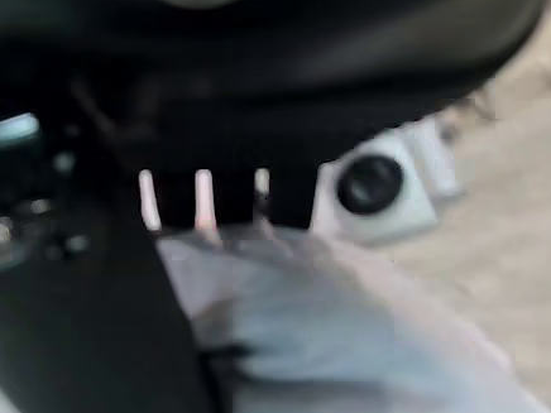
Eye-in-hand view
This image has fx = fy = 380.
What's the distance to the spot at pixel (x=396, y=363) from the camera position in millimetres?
About 91 millimeters.

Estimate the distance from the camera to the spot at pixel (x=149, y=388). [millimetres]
About 70 millimeters.

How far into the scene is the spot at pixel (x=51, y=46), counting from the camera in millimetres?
About 54 millimeters.

